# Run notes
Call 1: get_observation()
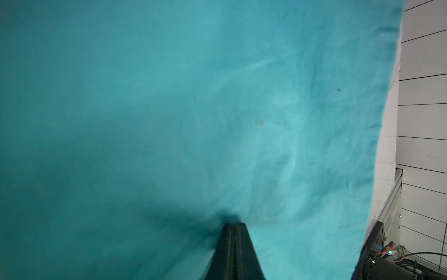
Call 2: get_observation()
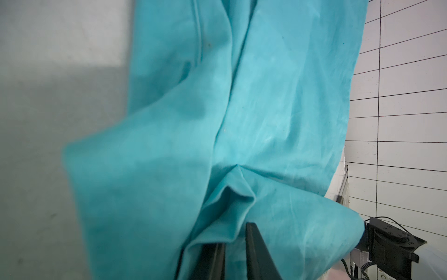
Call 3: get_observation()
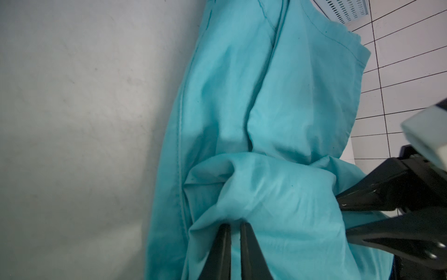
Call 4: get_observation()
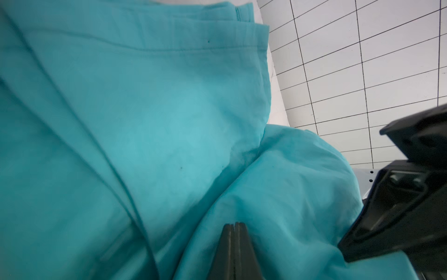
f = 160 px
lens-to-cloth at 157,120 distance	83 mm.
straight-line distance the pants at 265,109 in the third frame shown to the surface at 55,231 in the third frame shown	124 mm.
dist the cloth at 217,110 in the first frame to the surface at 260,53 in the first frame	34 mm.
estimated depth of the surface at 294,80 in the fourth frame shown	617 mm.
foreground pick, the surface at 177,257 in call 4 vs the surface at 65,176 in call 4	The surface at 65,176 in call 4.
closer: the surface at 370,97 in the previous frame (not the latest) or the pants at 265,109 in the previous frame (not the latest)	The pants at 265,109 in the previous frame (not the latest).
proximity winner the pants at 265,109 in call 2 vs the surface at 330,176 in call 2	The pants at 265,109 in call 2.
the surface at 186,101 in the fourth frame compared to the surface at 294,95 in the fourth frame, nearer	The surface at 186,101 in the fourth frame.
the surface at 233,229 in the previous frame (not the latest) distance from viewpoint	89 mm.
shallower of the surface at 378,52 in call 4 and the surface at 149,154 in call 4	The surface at 149,154 in call 4.
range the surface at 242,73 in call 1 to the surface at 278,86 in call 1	22 mm.
